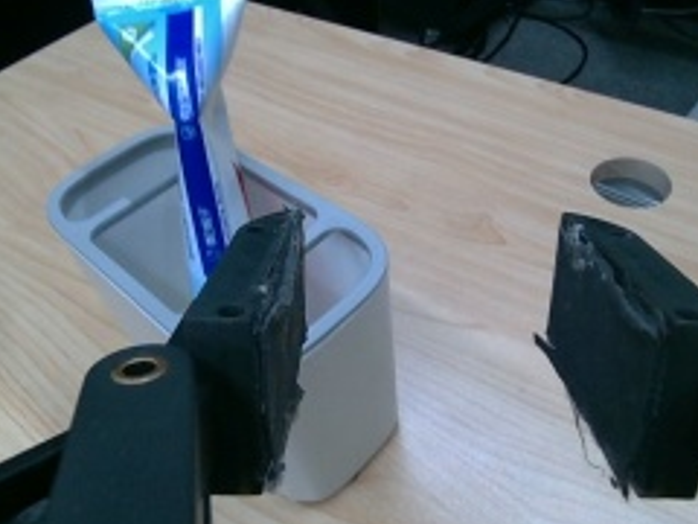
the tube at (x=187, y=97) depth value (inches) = 8.9
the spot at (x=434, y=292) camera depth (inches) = 14.0
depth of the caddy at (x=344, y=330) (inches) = 8.4
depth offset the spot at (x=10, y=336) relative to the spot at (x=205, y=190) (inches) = 5.4
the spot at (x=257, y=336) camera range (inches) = 2.9
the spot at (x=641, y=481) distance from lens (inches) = 3.1
